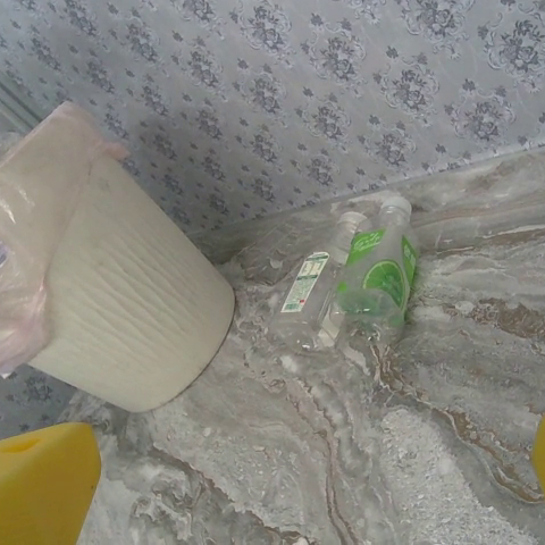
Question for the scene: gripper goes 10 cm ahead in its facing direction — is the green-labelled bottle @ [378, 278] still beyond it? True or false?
true
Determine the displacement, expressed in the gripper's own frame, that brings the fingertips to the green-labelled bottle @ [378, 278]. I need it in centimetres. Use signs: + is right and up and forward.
(5.8, -9.6, 27.5)
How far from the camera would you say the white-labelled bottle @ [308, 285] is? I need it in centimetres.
42.7
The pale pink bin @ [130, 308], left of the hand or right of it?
left
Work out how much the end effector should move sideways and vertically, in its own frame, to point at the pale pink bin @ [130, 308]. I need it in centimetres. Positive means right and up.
(-19.1, -16.0)
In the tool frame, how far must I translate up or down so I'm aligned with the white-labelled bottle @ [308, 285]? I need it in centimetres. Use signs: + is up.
-12.1
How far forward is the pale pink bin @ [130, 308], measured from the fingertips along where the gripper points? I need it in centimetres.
33.6
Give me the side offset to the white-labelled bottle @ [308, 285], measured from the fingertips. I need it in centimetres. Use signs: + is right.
-0.3
